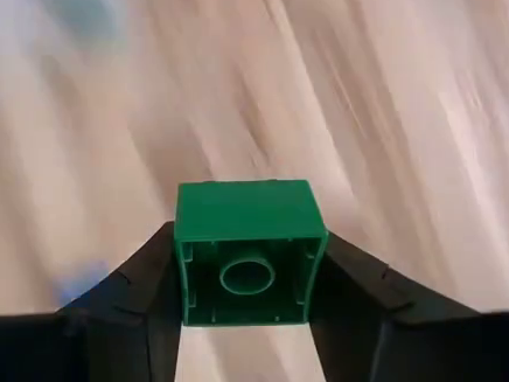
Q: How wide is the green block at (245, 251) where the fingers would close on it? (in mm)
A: 32 mm
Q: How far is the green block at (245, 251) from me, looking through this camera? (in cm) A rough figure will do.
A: 8 cm
